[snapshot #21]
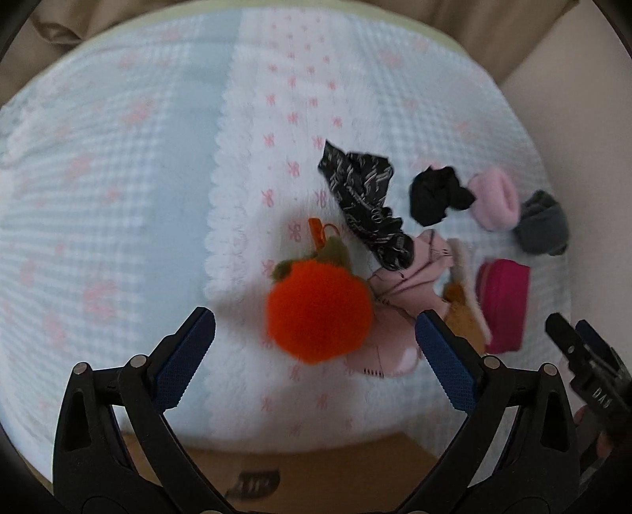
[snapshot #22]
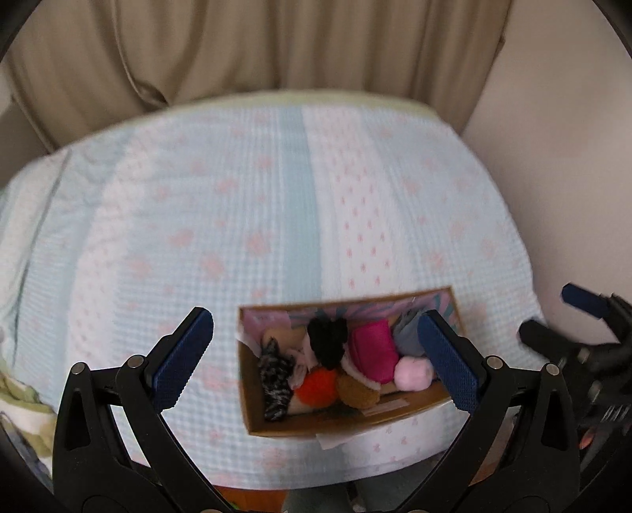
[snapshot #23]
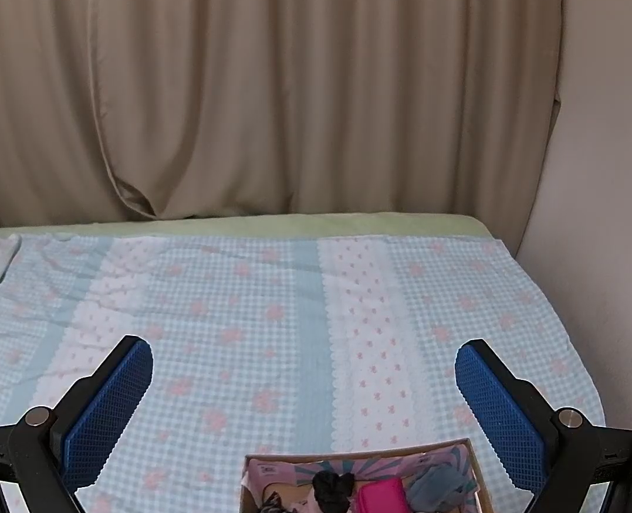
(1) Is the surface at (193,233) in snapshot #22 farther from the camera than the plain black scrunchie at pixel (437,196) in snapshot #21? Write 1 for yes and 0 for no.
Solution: 1
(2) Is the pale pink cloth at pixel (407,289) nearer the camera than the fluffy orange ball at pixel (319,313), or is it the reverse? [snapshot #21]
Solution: The fluffy orange ball
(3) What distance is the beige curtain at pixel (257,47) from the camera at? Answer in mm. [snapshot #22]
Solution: 604mm
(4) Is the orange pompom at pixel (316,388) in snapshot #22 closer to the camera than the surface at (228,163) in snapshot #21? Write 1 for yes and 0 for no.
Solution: 0
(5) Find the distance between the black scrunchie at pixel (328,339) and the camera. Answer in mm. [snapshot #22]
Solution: 311mm
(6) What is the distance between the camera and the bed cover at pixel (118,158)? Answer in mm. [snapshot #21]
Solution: 192mm
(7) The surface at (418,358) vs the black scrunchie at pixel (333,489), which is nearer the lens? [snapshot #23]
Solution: The black scrunchie at pixel (333,489)
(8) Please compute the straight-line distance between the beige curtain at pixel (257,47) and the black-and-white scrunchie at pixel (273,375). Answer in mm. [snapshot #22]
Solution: 903mm
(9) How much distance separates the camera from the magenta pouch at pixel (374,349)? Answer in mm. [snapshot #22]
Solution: 334mm
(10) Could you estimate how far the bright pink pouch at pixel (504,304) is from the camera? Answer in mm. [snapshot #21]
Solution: 190mm
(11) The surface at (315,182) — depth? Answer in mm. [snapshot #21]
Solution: 226mm
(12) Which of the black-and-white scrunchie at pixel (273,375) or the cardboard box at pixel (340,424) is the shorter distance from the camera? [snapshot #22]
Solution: The cardboard box
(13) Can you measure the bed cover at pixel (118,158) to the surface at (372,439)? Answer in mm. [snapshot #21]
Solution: 403mm
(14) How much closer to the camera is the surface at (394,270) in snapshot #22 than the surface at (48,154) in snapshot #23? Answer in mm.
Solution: 453mm
